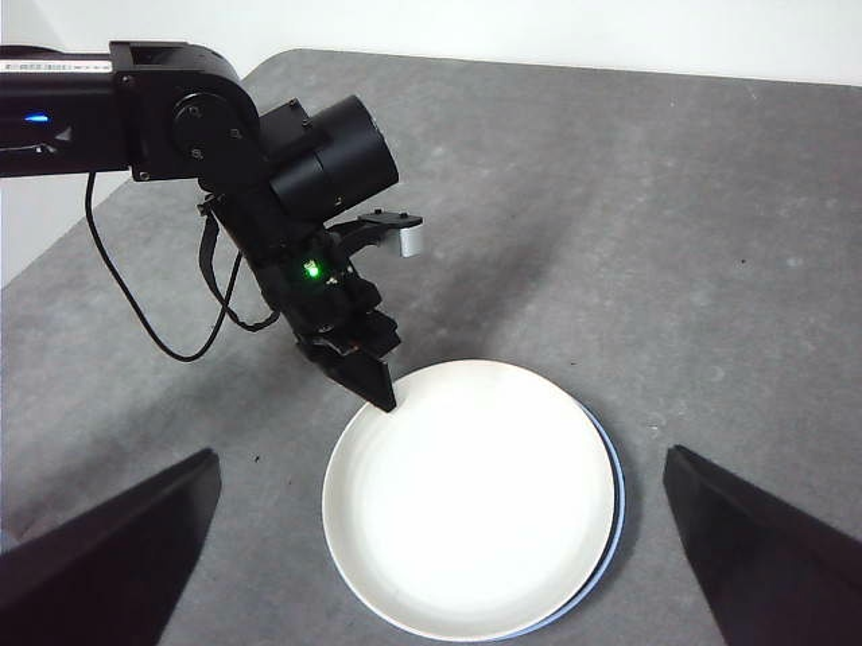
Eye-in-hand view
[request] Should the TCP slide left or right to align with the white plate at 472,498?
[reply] right
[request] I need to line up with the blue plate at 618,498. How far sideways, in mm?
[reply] right: 125 millimetres
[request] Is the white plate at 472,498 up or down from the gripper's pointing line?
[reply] down
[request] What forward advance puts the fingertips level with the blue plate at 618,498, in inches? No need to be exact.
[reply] 10 inches
